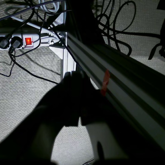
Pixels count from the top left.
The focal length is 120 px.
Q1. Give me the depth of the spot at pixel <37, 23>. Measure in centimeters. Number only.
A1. 48.2

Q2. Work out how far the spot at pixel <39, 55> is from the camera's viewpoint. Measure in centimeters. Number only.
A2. 61.2

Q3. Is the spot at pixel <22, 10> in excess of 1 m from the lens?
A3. no

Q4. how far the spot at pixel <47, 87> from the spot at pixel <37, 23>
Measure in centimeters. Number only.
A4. 35.1

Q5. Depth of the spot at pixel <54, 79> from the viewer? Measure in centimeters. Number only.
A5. 71.0

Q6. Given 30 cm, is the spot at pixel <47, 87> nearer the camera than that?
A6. no

